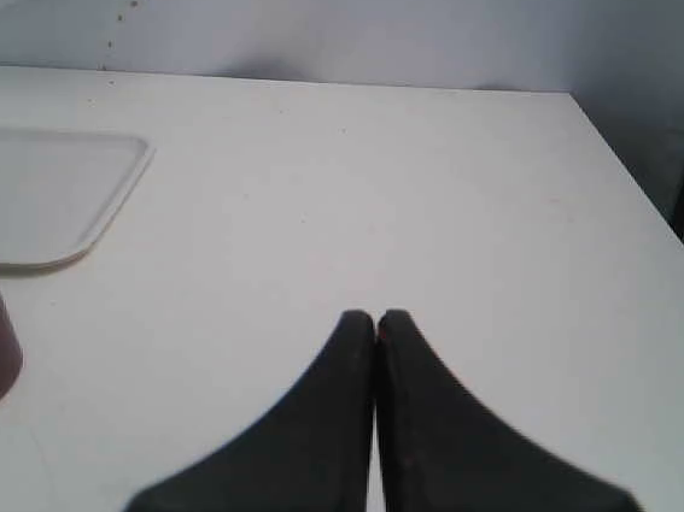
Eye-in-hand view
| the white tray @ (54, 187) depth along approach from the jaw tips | 35.8 cm |
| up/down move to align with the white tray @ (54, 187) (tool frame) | down by 7.1 cm |
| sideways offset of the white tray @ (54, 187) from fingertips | left by 24.5 cm |
